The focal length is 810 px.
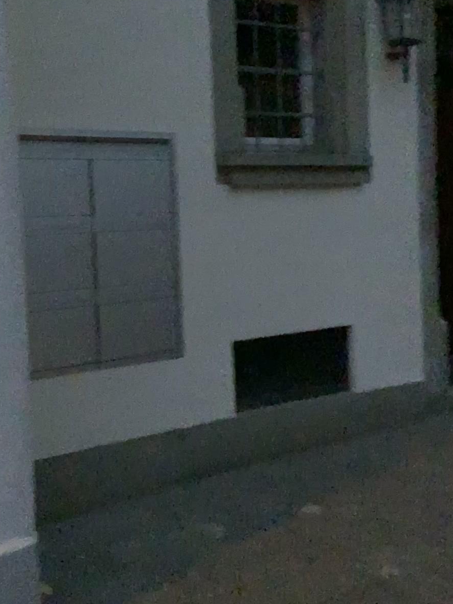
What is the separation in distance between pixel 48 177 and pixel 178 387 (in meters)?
1.14

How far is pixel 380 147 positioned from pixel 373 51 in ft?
1.69

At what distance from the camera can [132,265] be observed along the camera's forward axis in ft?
11.8

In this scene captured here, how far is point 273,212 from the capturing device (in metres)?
4.03

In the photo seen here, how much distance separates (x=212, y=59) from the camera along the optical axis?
12.4 ft

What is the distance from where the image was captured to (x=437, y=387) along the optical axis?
4.70 metres

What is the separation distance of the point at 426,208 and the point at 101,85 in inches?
80.3

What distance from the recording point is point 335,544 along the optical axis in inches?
122

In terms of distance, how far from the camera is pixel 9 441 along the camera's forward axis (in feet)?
8.11

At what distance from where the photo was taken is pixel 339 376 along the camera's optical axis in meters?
4.41

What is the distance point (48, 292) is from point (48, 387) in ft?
1.31

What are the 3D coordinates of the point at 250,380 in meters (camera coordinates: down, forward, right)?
(0.39, 4.10, 0.12)

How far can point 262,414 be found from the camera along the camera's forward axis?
407 centimetres

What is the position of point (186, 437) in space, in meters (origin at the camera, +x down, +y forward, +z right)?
(0.63, 3.82, -0.19)

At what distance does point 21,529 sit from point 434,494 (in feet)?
6.06

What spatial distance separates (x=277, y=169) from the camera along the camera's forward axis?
395 cm

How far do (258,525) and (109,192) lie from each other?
1.51 metres

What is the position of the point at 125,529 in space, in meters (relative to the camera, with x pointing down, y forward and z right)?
(0.90, 3.29, -0.41)
